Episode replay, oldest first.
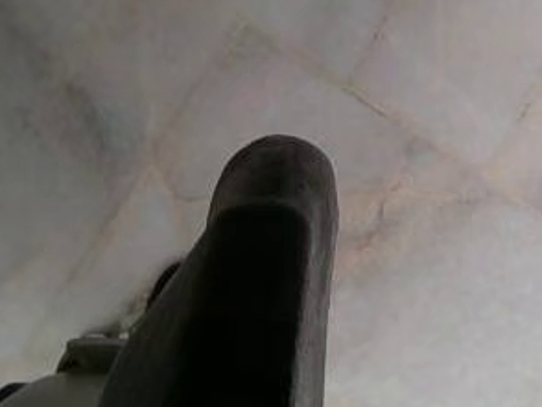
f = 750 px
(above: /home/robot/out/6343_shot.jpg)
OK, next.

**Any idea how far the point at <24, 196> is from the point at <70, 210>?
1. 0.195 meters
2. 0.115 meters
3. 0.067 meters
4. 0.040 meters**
4

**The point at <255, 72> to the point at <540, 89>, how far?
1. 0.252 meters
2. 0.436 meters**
1

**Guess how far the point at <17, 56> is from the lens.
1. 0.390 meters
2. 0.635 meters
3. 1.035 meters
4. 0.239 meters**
2

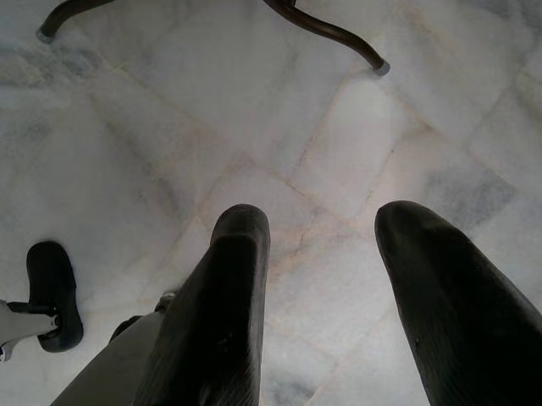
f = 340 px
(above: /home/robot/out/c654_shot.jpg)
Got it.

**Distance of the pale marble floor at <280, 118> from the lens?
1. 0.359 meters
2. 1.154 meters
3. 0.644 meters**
3

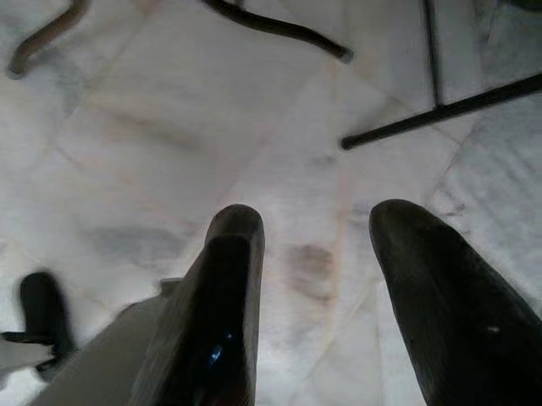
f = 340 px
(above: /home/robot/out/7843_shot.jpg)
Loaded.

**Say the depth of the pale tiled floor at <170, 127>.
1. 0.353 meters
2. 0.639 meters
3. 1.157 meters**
2

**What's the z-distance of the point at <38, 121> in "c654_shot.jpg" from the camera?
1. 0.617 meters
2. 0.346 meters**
1

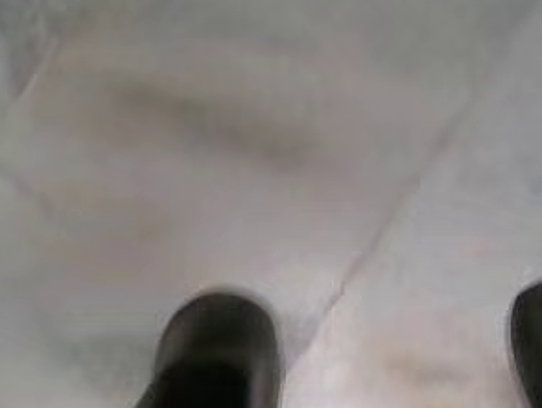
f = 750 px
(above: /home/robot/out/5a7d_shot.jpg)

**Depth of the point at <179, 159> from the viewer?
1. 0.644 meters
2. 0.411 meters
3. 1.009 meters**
1

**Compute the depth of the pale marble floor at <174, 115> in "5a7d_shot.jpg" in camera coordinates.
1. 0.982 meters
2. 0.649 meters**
2

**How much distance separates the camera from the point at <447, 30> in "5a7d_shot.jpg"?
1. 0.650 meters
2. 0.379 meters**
1

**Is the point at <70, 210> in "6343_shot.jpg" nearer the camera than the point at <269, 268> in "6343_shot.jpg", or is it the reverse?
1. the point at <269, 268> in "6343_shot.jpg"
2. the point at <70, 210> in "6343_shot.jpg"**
1

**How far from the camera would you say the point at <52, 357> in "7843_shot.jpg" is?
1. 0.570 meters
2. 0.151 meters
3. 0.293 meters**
1

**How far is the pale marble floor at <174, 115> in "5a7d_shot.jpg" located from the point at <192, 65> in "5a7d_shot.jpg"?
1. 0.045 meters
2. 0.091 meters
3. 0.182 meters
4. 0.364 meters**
1

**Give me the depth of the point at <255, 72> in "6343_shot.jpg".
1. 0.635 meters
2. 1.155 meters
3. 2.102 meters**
1

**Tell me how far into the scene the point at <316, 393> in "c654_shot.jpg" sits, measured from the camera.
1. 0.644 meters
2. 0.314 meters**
1

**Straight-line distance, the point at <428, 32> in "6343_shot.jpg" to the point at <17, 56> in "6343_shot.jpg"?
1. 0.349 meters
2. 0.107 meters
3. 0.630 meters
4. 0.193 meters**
1

